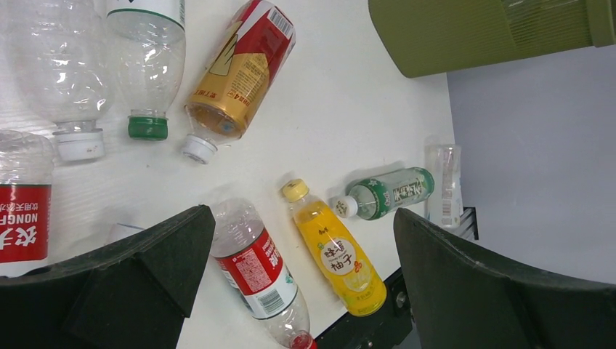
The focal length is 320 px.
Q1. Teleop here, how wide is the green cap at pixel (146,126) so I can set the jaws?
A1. 20 mm

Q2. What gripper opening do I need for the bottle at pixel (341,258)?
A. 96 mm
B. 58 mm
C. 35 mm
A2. B.

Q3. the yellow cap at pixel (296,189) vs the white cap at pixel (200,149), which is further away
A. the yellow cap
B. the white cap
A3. A.

